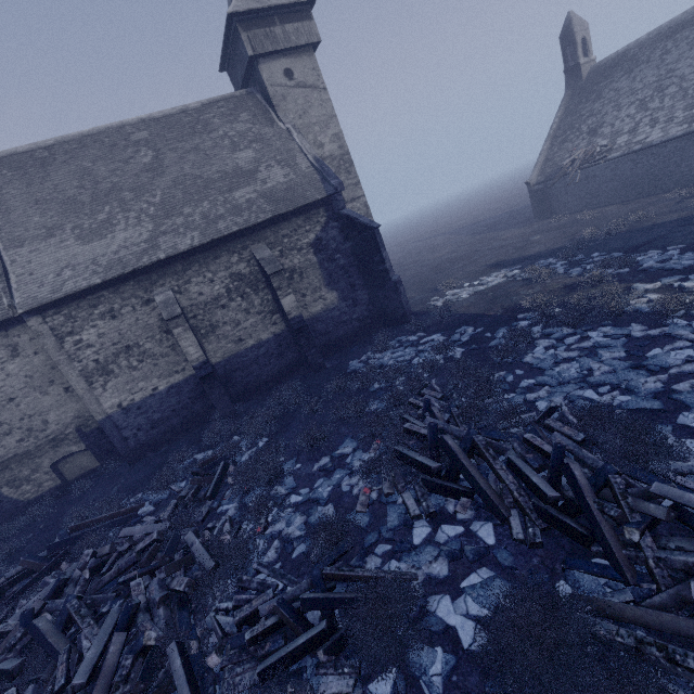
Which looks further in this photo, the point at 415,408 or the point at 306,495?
the point at 415,408

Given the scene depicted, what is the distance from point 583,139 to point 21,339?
34388 mm

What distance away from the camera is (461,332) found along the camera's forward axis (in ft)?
43.5

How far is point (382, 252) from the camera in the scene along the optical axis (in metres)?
16.0

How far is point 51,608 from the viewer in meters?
7.32

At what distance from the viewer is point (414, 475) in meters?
7.09

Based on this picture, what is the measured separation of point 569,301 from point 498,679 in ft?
36.3

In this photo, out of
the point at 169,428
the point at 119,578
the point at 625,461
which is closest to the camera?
the point at 625,461

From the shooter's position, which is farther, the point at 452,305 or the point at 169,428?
the point at 452,305

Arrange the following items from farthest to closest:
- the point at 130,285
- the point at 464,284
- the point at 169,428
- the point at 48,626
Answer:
the point at 464,284
the point at 169,428
the point at 130,285
the point at 48,626

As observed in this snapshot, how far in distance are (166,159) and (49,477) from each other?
1411 centimetres

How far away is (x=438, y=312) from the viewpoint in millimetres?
16141

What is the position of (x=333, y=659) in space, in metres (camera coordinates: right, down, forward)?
(-0.18, 4.26, 4.73)

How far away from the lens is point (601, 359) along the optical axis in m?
8.33

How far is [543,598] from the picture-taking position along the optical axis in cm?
413

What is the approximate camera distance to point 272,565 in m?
6.63

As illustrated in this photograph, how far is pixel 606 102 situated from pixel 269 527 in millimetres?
32945

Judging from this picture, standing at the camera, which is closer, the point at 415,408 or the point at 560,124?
the point at 415,408

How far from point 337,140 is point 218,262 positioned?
9522 millimetres

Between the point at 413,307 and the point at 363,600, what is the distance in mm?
15924

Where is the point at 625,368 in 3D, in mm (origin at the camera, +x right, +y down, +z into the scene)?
(6181, 470, 7711)

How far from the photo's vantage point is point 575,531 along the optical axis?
15.9ft

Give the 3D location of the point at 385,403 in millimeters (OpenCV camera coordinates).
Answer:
(1162, 1719, 10477)
